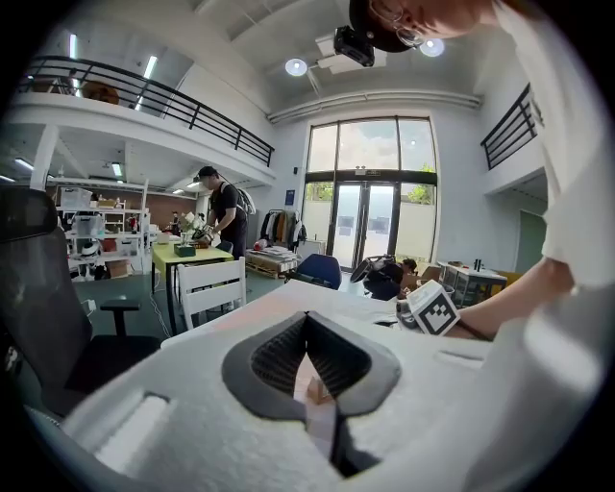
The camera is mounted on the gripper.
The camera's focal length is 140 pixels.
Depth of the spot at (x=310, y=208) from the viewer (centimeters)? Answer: I'd say 415.1 centimeters.
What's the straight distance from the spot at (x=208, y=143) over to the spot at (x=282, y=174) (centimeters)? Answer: That's roughly 225.6 centimeters.
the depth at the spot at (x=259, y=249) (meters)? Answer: It's 3.284 meters away.
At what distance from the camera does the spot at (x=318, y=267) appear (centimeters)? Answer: Estimated at 133.8 centimeters.
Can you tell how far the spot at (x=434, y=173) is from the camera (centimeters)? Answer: 257.5 centimeters, roughly.
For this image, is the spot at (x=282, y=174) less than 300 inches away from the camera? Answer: yes
